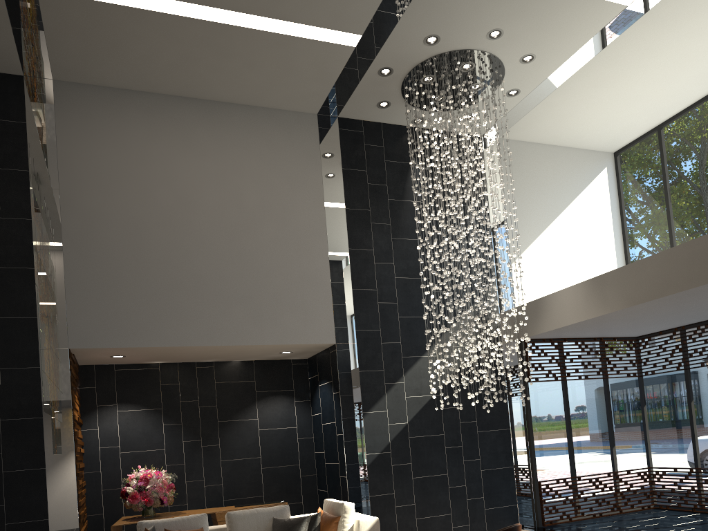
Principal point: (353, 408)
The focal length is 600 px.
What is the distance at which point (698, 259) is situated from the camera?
6.17m

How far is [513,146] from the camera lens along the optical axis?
9234 mm

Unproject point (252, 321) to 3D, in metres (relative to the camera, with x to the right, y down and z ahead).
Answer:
(-1.29, -1.10, 7.52)

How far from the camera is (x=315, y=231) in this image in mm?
7924

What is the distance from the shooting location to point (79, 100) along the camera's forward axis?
6969 millimetres

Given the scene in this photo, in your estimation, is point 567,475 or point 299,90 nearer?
point 299,90

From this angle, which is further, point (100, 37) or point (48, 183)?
point (48, 183)

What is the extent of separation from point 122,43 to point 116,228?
6.30 ft

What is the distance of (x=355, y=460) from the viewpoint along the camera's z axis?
310 inches

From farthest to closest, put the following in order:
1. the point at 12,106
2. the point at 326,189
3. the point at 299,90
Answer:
the point at 326,189 > the point at 299,90 > the point at 12,106

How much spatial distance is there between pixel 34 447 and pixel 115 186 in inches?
125

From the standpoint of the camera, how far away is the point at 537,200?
9.33m

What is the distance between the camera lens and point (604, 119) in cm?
885

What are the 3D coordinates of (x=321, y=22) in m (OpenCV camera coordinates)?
(-0.34, -4.09, 6.31)

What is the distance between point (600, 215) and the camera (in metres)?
9.78

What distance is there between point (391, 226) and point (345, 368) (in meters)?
2.17

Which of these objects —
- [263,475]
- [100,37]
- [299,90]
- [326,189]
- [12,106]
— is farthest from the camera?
[263,475]

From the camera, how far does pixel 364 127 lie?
8.31 meters

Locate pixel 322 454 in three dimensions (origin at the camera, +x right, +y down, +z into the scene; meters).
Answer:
(-0.46, 0.67, 8.69)

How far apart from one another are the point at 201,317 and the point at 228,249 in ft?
3.12

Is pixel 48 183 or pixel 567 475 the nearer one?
pixel 48 183

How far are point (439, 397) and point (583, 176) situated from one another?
4.62m

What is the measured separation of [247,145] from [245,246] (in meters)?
1.33
